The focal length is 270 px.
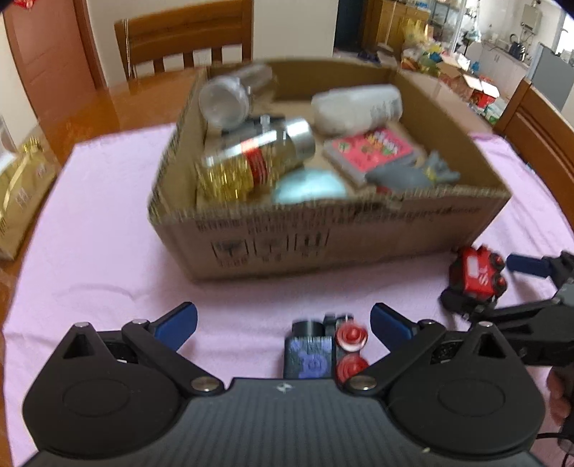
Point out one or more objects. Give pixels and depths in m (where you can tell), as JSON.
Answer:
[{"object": "grey toy", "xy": [413, 176], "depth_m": 0.184}, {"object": "gold-filled bottle", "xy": [255, 158], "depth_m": 0.181}, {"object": "gold bag", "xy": [22, 187]}, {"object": "cardboard box", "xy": [323, 241], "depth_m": 0.159}, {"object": "black toy train", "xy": [316, 354], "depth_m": 0.137}, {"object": "pink pack", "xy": [373, 147], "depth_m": 0.234}]

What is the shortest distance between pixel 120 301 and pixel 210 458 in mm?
176

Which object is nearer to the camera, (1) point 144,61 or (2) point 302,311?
(2) point 302,311

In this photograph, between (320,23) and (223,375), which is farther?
(320,23)

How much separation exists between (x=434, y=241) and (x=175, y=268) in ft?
0.65

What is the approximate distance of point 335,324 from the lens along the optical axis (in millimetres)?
153

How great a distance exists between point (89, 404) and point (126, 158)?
0.29 metres

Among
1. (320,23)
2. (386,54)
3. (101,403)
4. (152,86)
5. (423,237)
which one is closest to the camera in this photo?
(101,403)

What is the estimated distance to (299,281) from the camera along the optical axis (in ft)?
0.62

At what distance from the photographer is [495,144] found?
326 mm

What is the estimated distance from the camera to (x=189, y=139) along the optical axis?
0.20 meters

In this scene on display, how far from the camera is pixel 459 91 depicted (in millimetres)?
2134

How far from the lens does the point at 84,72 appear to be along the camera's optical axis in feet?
3.94

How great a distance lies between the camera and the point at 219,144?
250mm

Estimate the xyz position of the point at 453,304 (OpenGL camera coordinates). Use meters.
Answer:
(0.125, -0.046, -0.165)

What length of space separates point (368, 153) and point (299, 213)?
13.6 cm

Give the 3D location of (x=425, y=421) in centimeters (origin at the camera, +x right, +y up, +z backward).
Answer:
(3.0, -3.8, -4.2)

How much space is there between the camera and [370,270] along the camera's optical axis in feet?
0.65
